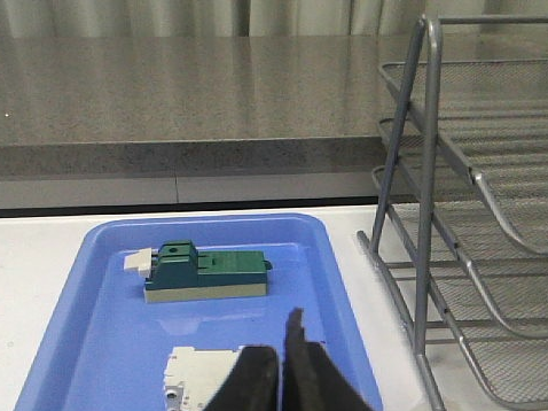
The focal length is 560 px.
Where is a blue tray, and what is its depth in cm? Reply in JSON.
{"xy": [89, 404], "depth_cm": 44.0}
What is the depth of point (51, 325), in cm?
48.0
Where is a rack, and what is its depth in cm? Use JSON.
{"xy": [523, 169], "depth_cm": 45.3}
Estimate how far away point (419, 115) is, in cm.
46.0
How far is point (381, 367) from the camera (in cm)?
48.1
